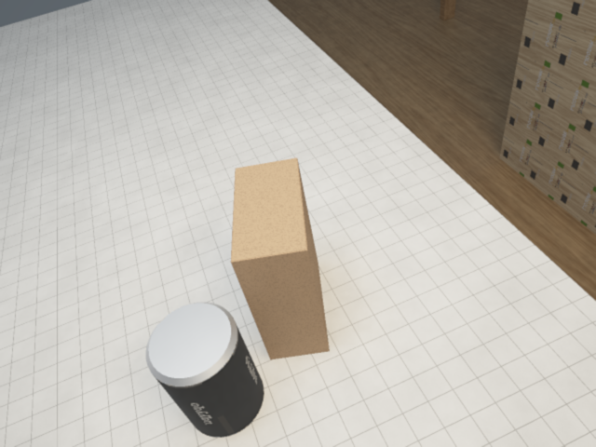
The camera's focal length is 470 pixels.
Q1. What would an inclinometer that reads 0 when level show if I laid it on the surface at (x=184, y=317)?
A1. 0°

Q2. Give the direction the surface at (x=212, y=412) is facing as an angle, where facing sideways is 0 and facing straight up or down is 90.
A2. 0°

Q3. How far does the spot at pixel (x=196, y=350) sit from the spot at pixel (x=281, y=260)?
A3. 9.5cm

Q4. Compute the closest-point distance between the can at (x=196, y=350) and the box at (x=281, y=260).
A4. 1.7cm

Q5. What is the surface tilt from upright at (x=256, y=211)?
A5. 90°

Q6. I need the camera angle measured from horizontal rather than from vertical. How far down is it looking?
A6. 45°

